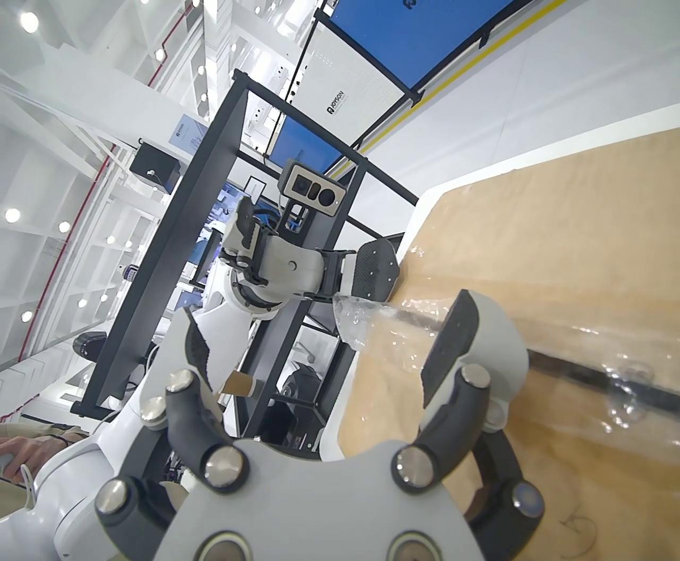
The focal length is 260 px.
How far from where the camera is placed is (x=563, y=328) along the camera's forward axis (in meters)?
0.107

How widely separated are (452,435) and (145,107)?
164.43 inches

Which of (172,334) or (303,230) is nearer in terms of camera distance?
(172,334)

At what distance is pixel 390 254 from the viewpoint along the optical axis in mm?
204

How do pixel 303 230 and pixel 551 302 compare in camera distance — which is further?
pixel 303 230

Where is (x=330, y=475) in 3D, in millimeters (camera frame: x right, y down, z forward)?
(-1, 44, 58)

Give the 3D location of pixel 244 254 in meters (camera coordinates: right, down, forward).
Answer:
(-0.063, -0.019, 0.179)

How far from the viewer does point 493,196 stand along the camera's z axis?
17.7cm

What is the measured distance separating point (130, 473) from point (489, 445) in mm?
100

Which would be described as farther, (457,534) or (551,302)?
(551,302)

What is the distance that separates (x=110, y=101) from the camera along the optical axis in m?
2.691

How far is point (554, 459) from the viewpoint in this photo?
0.093 meters

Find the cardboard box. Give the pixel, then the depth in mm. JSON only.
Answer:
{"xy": [557, 239], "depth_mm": 126}

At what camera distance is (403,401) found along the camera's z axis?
0.563ft

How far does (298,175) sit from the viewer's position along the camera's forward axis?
0.799 ft

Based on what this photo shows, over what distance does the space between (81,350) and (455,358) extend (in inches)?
68.51

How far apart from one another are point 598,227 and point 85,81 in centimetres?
437.9

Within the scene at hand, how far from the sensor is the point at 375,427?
0.603ft
